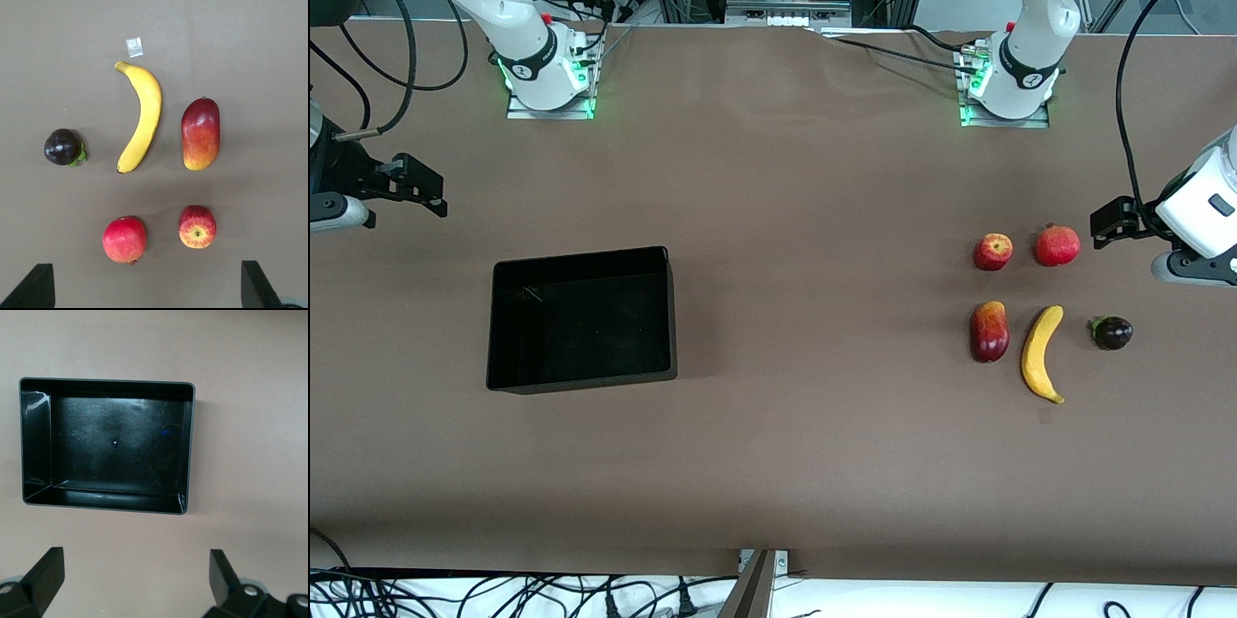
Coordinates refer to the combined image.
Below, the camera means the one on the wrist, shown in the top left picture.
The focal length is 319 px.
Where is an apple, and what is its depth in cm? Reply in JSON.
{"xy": [197, 227], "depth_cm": 54.2}
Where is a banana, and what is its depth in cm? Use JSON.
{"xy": [143, 118], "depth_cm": 52.4}
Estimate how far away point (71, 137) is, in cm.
53.0
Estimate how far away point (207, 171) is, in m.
0.574
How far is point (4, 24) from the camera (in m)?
0.534
